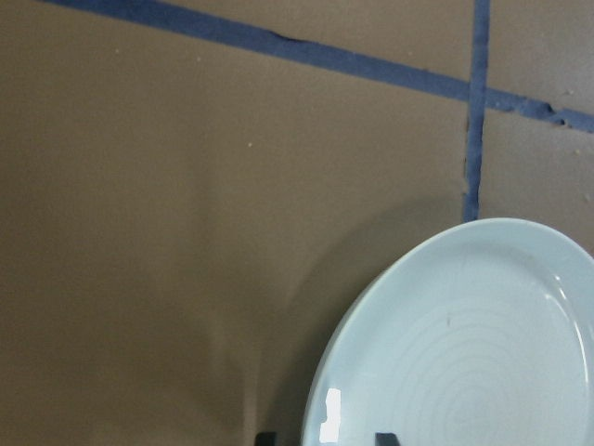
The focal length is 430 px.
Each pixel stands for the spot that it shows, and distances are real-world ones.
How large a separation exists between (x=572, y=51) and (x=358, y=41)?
130 mm

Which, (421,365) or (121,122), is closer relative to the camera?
(121,122)

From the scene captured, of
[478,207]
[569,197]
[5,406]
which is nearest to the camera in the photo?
[5,406]

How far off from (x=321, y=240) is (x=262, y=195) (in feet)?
0.100

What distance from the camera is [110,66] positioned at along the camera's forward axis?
146 millimetres

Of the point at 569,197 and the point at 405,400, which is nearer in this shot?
the point at 405,400

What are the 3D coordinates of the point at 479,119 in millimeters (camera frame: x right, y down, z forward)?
(86, -50, 205)

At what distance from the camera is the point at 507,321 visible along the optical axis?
0.206m

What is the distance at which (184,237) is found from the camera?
15.5 centimetres

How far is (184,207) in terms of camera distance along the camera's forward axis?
15.5 centimetres

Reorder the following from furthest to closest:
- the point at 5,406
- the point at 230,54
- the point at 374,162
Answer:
the point at 374,162 → the point at 230,54 → the point at 5,406

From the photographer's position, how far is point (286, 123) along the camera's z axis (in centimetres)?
17.0

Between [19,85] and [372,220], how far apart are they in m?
0.136

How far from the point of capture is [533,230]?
0.634ft

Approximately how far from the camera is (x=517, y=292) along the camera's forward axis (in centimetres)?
20.7

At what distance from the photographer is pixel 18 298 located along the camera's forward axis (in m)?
0.136

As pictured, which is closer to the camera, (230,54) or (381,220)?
(230,54)

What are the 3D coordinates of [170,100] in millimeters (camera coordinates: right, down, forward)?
(-45, -44, 154)

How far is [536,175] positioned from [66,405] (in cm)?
22.8

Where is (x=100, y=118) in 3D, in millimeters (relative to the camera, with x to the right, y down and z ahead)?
(-66, -36, 145)

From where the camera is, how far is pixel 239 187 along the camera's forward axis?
16.3 cm

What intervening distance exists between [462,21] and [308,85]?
87 millimetres

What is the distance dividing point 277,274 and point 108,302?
6.0 centimetres
